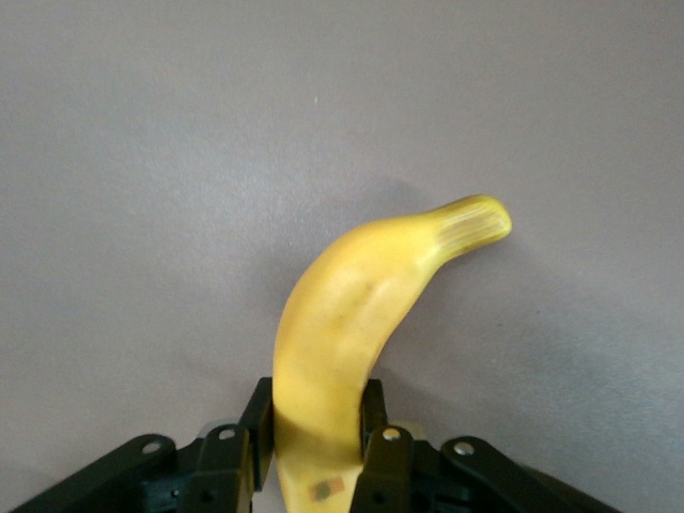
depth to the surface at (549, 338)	174 mm
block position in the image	not in frame
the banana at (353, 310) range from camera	135 mm
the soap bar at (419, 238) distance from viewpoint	not in view
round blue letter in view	N
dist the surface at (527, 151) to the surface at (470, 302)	69 mm
